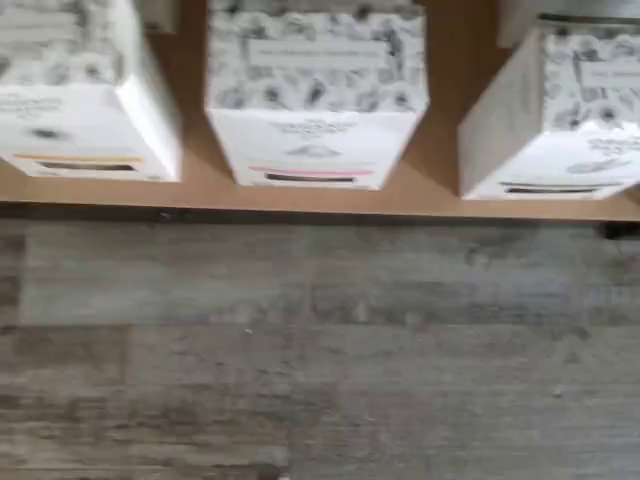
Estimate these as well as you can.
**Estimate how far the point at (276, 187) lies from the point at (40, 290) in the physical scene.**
around 24.1 centimeters

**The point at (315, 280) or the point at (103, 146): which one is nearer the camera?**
the point at (103, 146)

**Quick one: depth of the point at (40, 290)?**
around 55.3 centimeters

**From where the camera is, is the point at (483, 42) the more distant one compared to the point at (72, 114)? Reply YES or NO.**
YES

